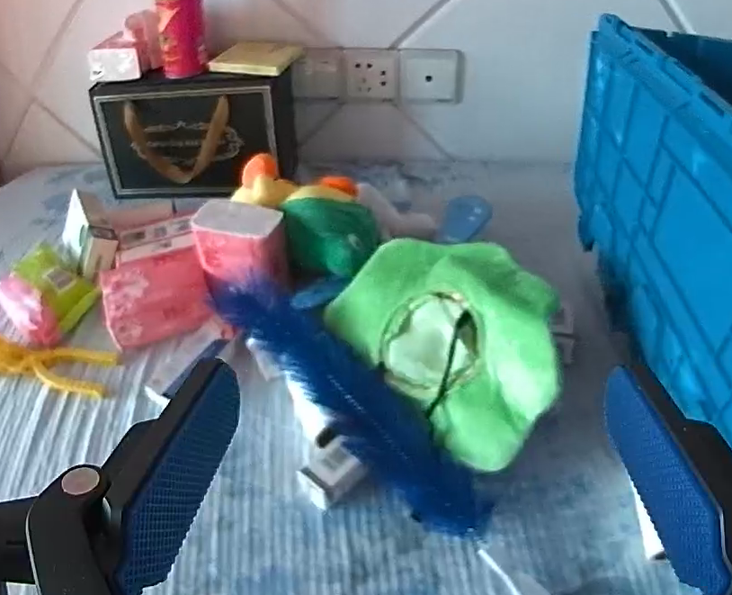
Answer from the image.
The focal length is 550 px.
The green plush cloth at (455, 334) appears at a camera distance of 16 inches.
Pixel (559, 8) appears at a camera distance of 27 inches.
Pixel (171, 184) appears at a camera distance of 30 inches.
